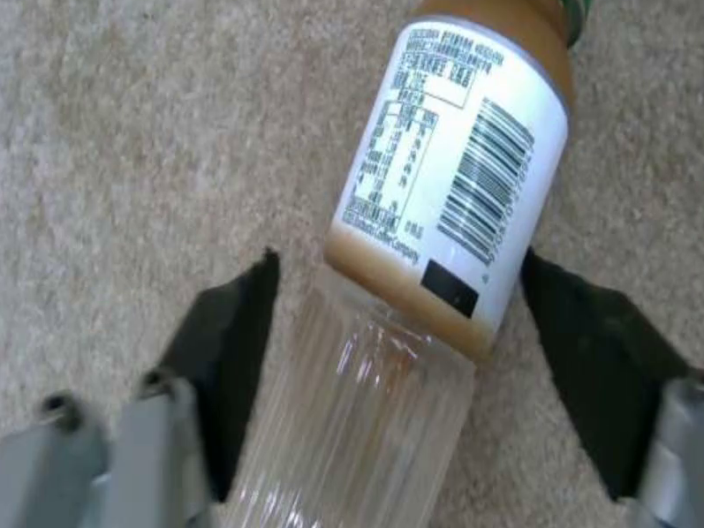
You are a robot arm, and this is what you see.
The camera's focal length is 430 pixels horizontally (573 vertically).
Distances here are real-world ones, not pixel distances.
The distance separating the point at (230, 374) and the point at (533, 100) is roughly 93 millimeters.
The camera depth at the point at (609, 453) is 89 millimeters.
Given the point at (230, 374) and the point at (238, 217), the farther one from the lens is the point at (238, 217).
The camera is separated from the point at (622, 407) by 85 millimeters.
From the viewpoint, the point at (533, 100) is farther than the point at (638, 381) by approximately 35 millimeters.
